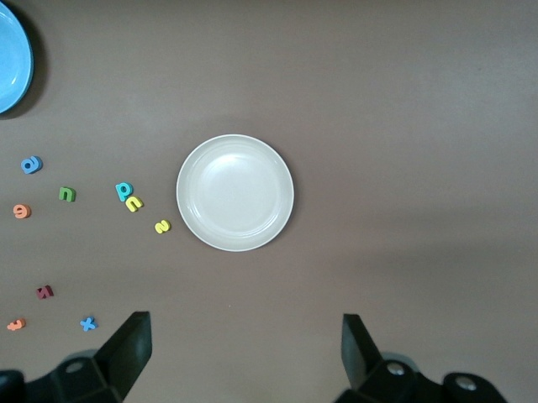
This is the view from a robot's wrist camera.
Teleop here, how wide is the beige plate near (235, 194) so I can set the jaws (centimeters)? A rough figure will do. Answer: about 20 centimeters
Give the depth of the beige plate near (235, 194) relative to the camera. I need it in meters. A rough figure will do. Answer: about 0.57 meters
